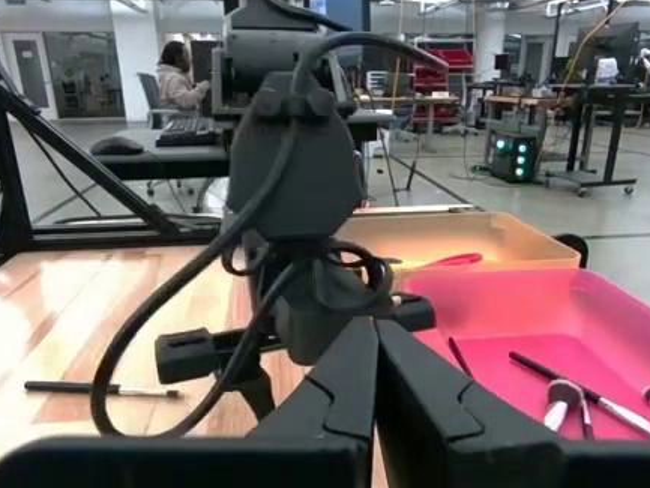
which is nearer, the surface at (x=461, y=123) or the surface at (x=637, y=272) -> the surface at (x=637, y=272)
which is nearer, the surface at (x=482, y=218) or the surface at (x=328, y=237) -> the surface at (x=328, y=237)
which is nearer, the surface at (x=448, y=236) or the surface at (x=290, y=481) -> the surface at (x=290, y=481)
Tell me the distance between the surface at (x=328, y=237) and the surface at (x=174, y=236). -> approx. 54.8 centimeters
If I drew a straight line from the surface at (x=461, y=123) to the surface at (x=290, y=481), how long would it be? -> approx. 576.8 centimeters
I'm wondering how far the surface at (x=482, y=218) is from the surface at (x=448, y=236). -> approx. 5.5 centimeters
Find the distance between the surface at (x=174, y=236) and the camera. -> approx. 74.3 centimeters
